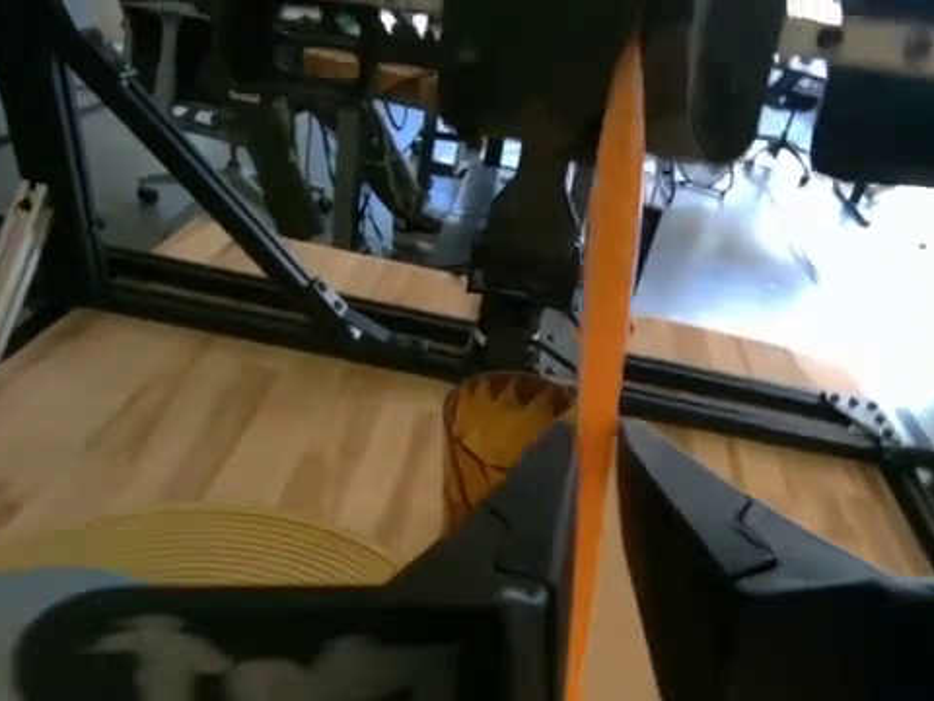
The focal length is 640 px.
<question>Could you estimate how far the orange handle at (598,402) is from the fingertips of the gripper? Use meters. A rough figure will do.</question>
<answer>I'd put it at 0.01 m.</answer>
